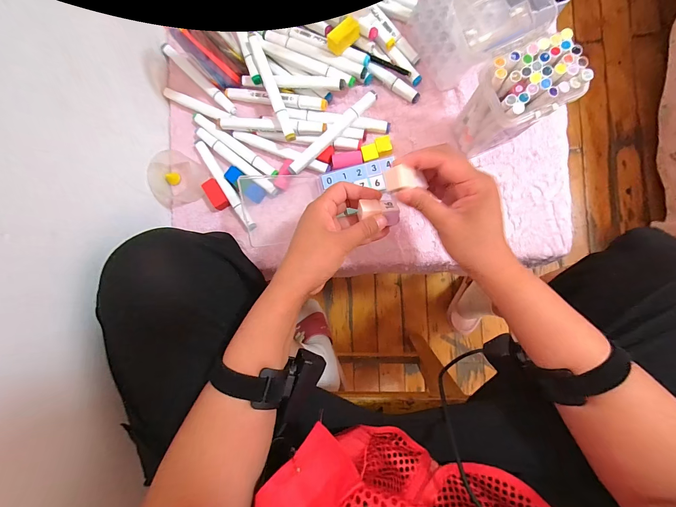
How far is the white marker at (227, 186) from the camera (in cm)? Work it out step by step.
Opposite edges: (196, 140), (252, 228)
Physical span across the line of sight ≈ 15.1 cm
Apparent span = sqrt((252 - 196)^2 + (228 - 140)^2) = 104 px
Focal length ≈ 300 px
Distance = focal length * physical span / apparent span = 300 * 15.1 / 104 = 43.6 cm
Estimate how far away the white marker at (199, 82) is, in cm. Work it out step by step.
Opposite edges: (163, 44), (236, 112)
Physical span across the line of sight ≈ 14.7 cm
Apparent span = sqrt((236 - 163)^2 + (112 - 44)^2) = 100 px
Distance = focal length * physical span / apparent span = 300 * 14.7 / 100 = 44.1 cm
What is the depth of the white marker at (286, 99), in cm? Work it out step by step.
Opposite edges: (224, 92), (327, 105)
Physical span across the line of sight ≈ 14.4 cm
Apparent span = sqrt((327 - 224)^2 + (105 - 92)^2) = 104 px
Distance = focal length * physical span / apparent span = 300 * 14.4 / 104 = 41.5 cm
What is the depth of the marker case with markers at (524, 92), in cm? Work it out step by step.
Opposite edges: (453, 135), (586, 58)
Physical span across the line of sight ≈ 16.9 cm
Apparent span = sqrt((586 - 453)^2 + (135 - 58)^2) = 154 px
Distance = focal length * physical span / apparent span = 300 * 16.9 / 154 = 32.9 cm
